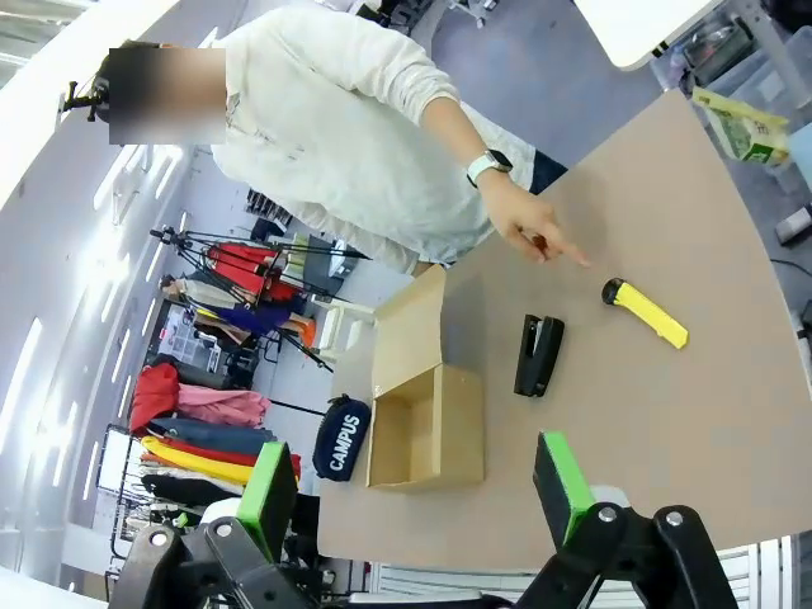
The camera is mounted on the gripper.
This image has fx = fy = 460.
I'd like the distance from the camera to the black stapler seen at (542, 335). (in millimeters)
631mm
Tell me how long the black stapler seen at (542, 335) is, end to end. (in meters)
0.111m
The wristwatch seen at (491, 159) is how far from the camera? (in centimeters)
61.8cm
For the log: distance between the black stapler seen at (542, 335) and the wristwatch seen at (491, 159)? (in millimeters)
260mm
